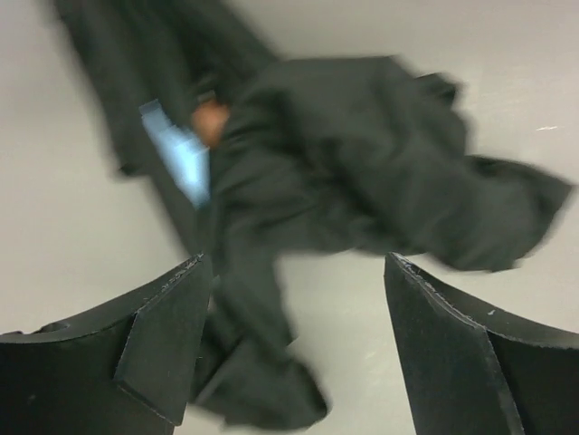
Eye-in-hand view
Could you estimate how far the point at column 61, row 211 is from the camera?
0.332 metres
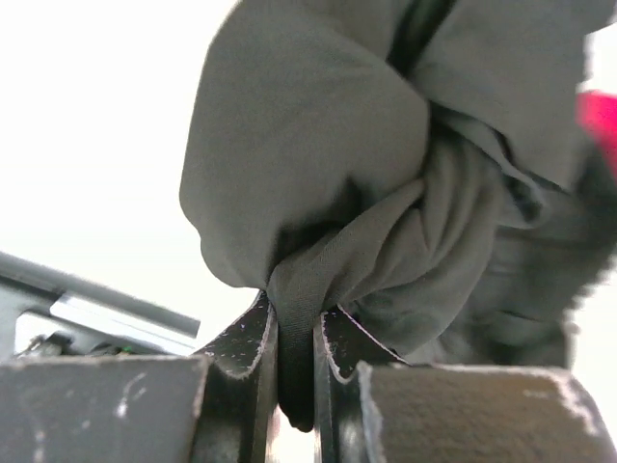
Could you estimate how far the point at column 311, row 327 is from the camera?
0.096 metres
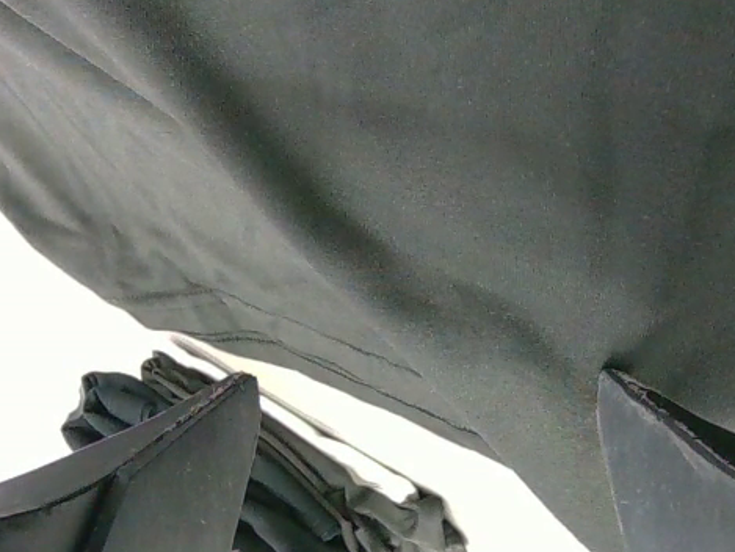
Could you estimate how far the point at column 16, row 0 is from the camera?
0.147 metres
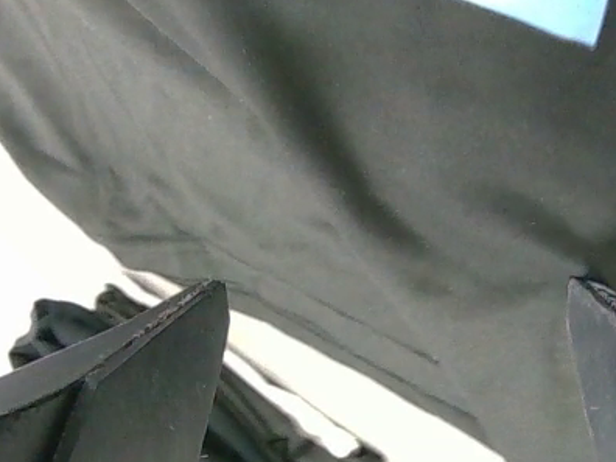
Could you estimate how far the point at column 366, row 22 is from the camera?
0.129 metres
